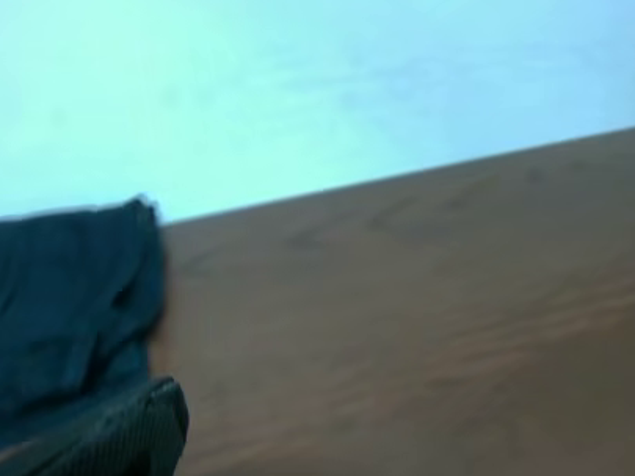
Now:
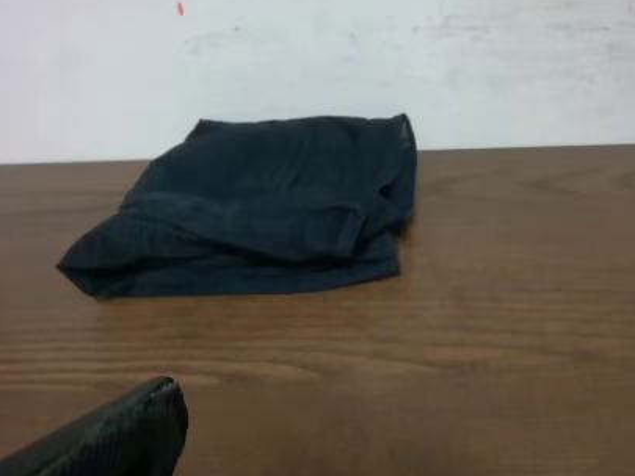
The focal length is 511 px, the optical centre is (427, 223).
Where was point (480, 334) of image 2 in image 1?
[244, 431]
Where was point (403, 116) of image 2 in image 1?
[138, 200]
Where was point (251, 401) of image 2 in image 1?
out of view
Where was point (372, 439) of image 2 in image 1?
out of view
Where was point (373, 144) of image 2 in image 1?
[105, 241]
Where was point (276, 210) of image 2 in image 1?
out of view
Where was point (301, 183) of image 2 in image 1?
[20, 302]
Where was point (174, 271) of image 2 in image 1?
out of view
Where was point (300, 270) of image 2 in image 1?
[24, 417]
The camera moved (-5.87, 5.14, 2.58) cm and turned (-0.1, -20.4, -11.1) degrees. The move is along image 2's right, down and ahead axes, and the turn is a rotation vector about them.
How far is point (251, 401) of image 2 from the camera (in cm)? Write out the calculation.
In image 1: out of view, so can't triangulate
Depth: about 30.1 cm
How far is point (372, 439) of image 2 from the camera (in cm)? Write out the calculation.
In image 1: out of view, so can't triangulate
Depth: about 27.9 cm
